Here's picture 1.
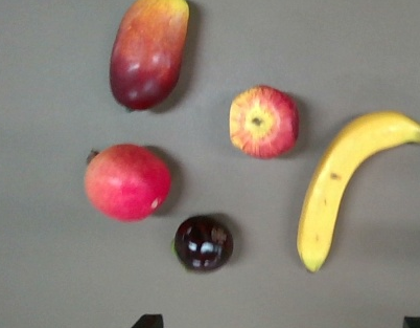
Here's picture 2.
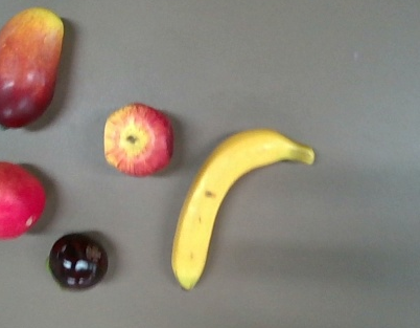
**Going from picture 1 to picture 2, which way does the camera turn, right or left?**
right

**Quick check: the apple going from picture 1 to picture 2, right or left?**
left

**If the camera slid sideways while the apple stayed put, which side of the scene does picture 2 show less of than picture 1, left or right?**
left

